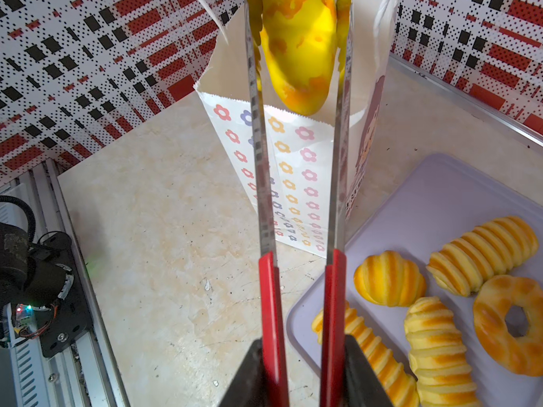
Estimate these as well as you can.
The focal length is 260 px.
The lilac tray seen at (448,198) doesn't move. Which way, right or left, does the white paper bag seen at (299,136) need to travel in the image to reach it? -> right
Answer farther or closer: relative to the camera, which way must the white paper bag seen at (299,136) move to reach the lilac tray seen at (448,198)? -> farther
The white paper bag seen at (299,136) stays where it is. Does the small ridged roll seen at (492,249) need to move up or down in the image to get there? -> up
In the image, should the lilac tray seen at (448,198) move up or down to reach the white paper bag seen at (299,136)? -> up
Seen from the wrist camera, is moving the small ridged roll toward the white paper bag seen at (299,136) a move to the right or to the left? -> left
The small ridged roll is staying where it is; to get the white paper bag seen at (299,136) there, must it go farther from the camera or closer to it? -> farther
